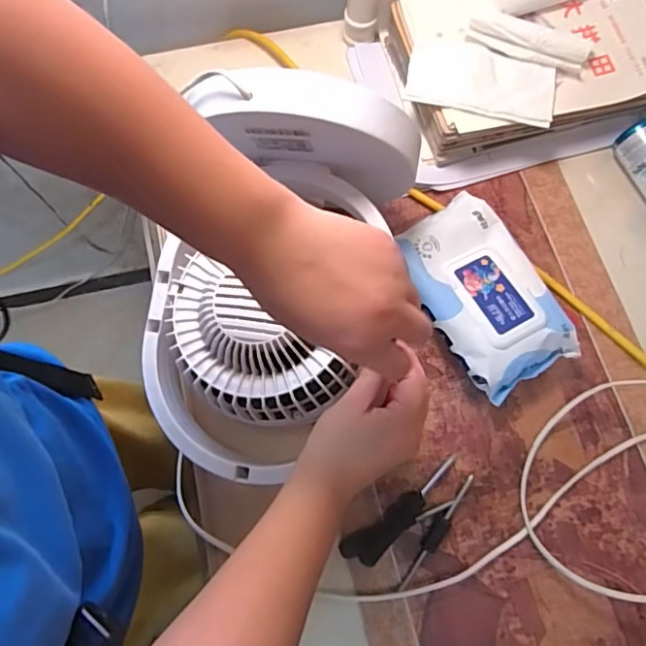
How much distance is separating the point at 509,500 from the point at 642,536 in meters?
0.125

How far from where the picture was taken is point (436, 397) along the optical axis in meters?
0.546

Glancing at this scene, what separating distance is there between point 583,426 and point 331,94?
0.397 metres

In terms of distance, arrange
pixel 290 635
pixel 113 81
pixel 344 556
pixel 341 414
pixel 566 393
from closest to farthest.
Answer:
pixel 113 81
pixel 290 635
pixel 341 414
pixel 344 556
pixel 566 393

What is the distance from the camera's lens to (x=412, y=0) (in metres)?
0.613

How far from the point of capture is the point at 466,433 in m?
0.537

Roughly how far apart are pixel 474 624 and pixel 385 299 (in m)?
0.362

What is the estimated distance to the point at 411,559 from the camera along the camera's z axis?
505 millimetres

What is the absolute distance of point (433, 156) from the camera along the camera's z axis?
0.614 m

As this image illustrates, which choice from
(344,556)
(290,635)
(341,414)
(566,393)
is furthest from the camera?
(566,393)

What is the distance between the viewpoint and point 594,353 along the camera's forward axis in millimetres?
559

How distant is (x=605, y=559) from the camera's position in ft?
1.680

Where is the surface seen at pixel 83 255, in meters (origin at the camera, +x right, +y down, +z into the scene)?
(-0.543, -0.154, 1.218)

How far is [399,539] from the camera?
509 mm

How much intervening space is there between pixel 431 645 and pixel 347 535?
0.114 metres

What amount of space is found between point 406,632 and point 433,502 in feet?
0.365

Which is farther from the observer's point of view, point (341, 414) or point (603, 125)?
point (603, 125)

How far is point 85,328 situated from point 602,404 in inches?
46.91

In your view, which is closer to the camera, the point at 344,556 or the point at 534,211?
the point at 344,556

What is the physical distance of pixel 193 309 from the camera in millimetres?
441

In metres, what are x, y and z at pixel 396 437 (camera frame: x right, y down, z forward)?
(0.050, 0.078, 0.376)

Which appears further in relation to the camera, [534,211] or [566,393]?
[534,211]

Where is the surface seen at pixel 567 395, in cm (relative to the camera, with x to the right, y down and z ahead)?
(24.2, 7.1, 54.4)
